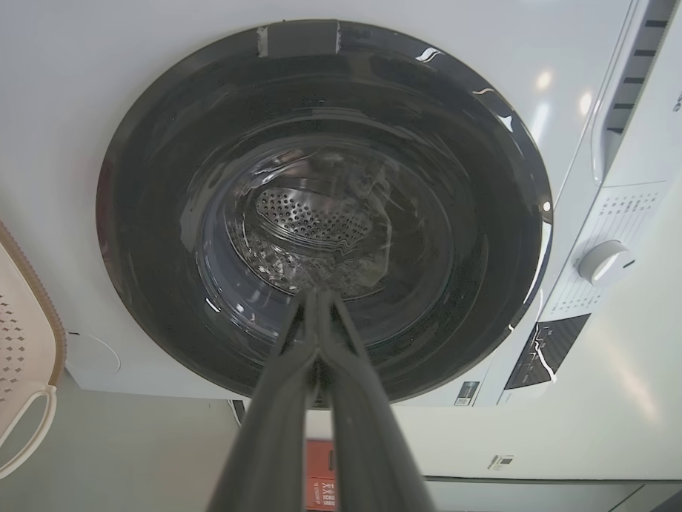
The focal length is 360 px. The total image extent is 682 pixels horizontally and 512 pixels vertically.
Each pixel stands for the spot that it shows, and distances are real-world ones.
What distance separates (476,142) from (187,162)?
0.277m

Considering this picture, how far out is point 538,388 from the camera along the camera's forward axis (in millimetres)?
596

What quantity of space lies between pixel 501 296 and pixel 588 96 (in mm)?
222

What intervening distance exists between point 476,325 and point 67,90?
517 mm

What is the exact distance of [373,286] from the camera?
50.3cm

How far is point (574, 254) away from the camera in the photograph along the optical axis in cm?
47.5

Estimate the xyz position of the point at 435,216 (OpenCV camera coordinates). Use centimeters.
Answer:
(10.4, -4.4, 41.2)

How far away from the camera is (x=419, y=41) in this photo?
0.995ft

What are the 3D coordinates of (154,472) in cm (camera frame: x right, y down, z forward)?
(-48.8, 56.6, 88.6)

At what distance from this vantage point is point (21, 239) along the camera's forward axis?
1.412 feet

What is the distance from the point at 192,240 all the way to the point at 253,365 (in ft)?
0.700

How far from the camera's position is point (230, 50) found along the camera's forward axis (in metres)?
0.295

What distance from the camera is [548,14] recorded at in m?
0.306

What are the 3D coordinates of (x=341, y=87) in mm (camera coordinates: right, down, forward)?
(-1, -142, 312)

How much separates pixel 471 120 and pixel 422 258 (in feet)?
0.573

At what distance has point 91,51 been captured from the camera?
1.045ft

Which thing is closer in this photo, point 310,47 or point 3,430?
point 310,47

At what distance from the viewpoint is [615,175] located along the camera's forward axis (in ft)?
1.303

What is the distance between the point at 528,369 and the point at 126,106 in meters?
0.639

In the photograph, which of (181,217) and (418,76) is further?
(181,217)

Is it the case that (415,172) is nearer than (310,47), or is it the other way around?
(310,47)
